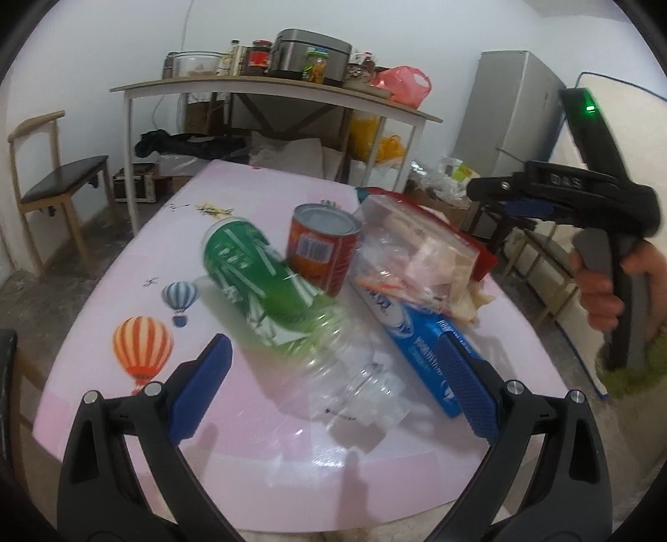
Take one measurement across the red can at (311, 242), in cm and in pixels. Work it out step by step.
True size ≈ 5.9 cm
Opposite edges: (289, 235), (351, 256)
Size in pixels = √((351 - 289)² + (256 - 235)²) = 65 px
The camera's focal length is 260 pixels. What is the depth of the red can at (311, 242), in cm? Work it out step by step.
Depth = focal length × true size / size in pixels = 260 × 5.9 / 65 = 23.6 cm
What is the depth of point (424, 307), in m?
0.224
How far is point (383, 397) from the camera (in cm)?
14.5
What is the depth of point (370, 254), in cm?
25.9
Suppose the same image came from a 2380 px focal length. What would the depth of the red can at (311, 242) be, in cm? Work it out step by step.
Depth = focal length × true size / size in pixels = 2380 × 5.9 / 65 = 216.0 cm
